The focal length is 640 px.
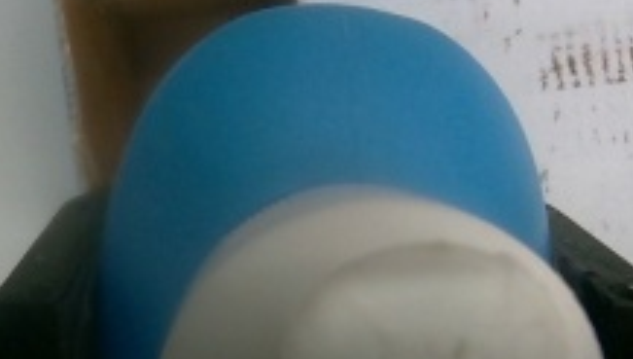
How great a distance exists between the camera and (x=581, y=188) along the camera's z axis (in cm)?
47.7

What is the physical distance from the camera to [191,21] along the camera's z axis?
1.362ft

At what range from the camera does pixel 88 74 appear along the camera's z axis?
283 millimetres

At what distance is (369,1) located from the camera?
443 mm

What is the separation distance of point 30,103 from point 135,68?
0.285 ft

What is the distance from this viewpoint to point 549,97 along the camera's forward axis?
18.40 inches

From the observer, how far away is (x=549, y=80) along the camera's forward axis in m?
0.466

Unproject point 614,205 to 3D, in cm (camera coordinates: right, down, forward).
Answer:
(21.1, 1.9, 48.2)

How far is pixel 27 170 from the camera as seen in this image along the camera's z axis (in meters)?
0.425

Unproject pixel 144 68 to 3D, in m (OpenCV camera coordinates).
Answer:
(-0.116, -0.075, 0.416)

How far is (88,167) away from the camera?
0.885 ft

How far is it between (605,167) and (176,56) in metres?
0.313

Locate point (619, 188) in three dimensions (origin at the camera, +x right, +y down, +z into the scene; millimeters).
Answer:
(214, 6, 481)

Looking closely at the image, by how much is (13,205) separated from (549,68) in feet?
1.280

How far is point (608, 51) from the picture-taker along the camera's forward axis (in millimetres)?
471
